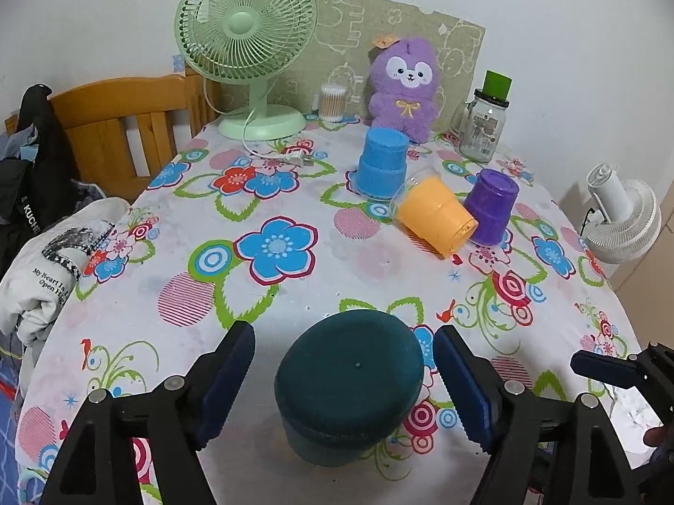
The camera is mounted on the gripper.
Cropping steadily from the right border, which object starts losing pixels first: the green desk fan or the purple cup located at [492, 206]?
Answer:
the purple cup
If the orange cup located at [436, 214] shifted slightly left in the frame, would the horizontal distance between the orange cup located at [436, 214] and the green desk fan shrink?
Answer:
yes
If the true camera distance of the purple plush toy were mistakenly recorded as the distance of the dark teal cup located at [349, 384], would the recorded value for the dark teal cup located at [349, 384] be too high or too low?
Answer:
too high
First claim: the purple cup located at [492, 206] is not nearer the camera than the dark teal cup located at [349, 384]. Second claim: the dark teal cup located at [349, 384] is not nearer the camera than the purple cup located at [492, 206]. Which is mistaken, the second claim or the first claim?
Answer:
the second claim
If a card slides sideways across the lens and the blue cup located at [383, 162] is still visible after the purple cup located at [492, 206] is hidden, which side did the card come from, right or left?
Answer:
right
